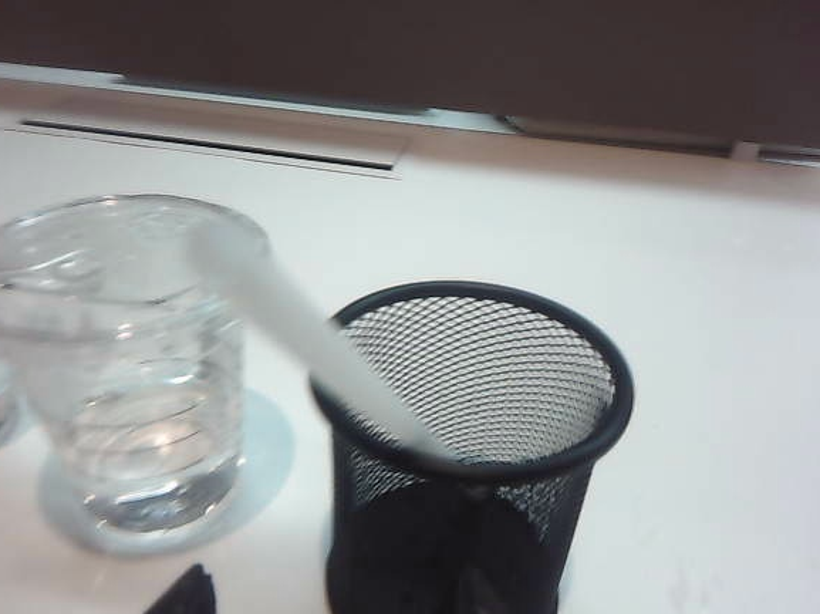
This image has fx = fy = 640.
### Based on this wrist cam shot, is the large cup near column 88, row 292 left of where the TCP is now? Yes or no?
yes

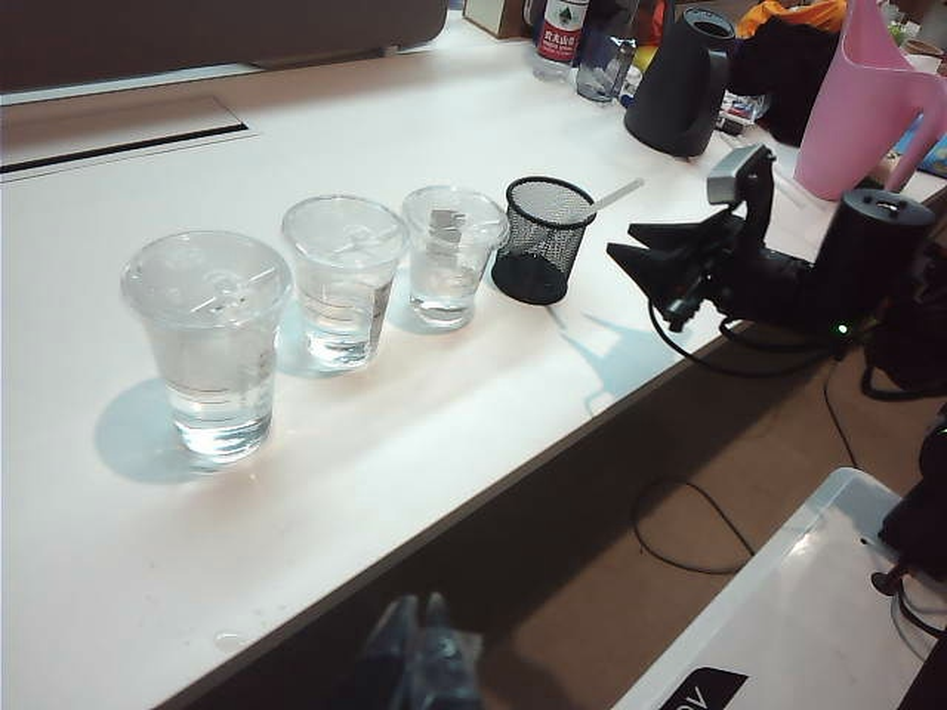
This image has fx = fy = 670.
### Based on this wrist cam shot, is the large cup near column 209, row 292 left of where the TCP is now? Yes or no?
yes

